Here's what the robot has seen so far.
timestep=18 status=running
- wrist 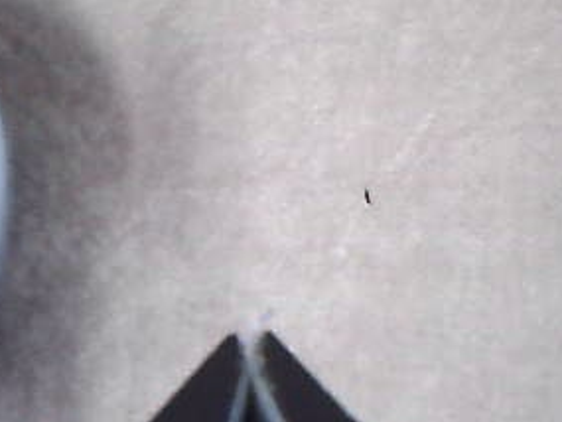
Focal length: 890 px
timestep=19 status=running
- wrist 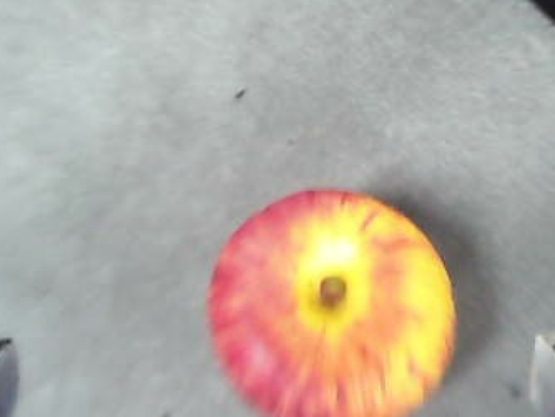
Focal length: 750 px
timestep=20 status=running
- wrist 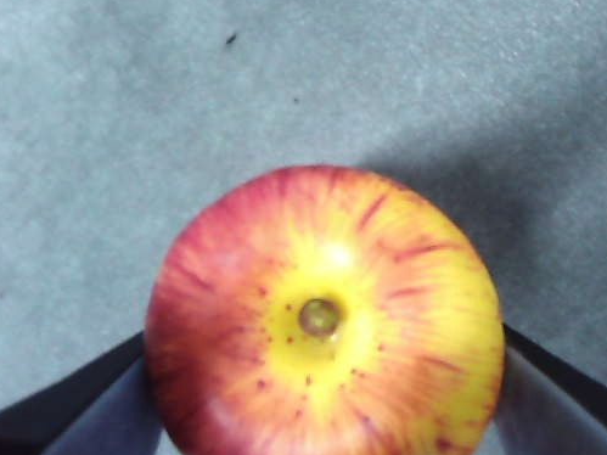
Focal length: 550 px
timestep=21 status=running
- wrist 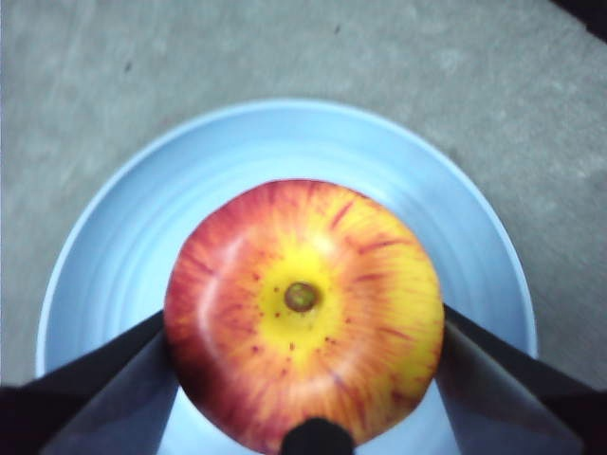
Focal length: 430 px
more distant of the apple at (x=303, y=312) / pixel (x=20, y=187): Pixel (x=20, y=187)
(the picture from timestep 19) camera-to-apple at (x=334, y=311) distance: 20.0 centimetres
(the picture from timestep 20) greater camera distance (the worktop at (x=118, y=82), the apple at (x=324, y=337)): The worktop
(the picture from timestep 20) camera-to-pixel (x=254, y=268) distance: 9.6 centimetres
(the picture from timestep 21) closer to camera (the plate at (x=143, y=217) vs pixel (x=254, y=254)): Pixel (x=254, y=254)
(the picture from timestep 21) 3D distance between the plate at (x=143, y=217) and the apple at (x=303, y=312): 14.8 centimetres
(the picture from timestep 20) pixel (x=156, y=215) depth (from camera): 16.5 centimetres
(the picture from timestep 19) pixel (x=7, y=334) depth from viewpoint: 27.9 centimetres
